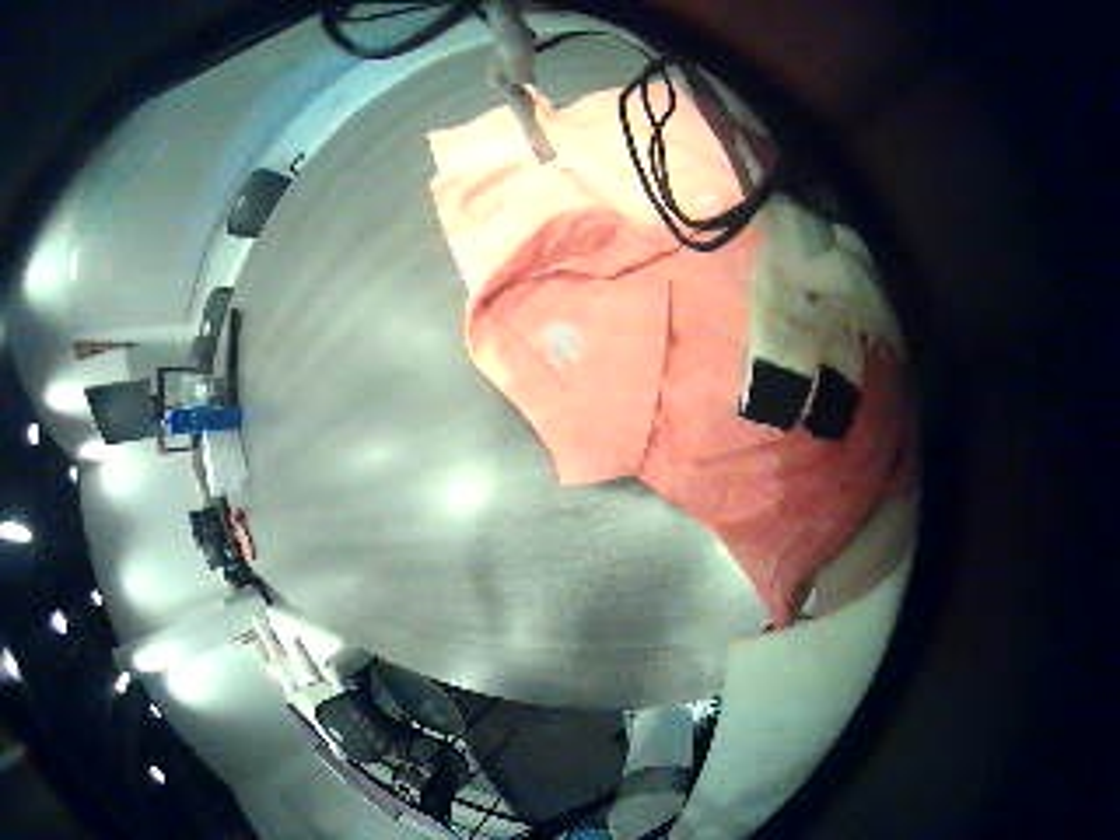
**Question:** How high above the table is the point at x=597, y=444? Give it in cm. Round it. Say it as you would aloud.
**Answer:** two centimetres

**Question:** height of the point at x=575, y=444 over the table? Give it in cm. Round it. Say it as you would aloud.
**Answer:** two centimetres

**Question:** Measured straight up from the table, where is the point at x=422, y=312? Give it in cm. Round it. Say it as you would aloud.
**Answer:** zero centimetres

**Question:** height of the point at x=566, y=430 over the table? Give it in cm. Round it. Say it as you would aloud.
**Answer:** two centimetres

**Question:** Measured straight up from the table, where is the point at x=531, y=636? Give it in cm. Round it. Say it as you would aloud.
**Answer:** zero centimetres

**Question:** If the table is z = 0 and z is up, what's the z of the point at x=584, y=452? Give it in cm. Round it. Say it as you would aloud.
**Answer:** two centimetres

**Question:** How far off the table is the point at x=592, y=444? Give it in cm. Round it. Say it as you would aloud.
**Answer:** two centimetres

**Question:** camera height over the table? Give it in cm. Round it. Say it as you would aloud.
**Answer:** twenty-one centimetres

